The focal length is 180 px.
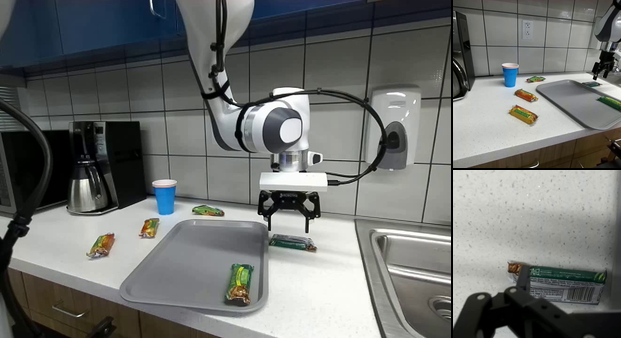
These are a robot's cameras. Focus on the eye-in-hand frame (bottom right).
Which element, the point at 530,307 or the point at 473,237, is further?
the point at 473,237

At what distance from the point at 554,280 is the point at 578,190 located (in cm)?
10.6

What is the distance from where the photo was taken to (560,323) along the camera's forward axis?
0.078m

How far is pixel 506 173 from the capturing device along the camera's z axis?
18.9cm

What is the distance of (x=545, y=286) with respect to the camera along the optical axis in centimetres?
22.0

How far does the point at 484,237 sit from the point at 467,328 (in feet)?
0.495

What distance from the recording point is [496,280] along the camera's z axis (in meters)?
0.248

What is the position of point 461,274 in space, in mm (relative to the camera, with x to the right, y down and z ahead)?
(-101, 28, 246)

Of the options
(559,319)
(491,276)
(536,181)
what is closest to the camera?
(559,319)

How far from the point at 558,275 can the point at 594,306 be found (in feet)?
0.284

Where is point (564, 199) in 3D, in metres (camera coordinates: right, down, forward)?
(0.030, -0.060, 0.198)

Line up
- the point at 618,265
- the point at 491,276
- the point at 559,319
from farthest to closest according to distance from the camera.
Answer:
the point at 491,276 → the point at 618,265 → the point at 559,319

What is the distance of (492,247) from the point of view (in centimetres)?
22.6

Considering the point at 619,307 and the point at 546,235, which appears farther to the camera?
the point at 619,307

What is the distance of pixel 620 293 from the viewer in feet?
0.802

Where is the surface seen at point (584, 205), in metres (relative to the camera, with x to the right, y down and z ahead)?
(0.053, -0.054, 0.200)

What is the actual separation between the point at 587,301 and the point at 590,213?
0.364 feet

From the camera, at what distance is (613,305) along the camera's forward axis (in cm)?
23.8

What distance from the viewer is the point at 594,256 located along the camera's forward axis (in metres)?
0.226

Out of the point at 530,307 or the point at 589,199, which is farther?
the point at 589,199

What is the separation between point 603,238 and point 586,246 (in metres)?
0.021

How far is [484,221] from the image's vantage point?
0.696ft

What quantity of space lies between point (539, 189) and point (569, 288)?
0.120 meters
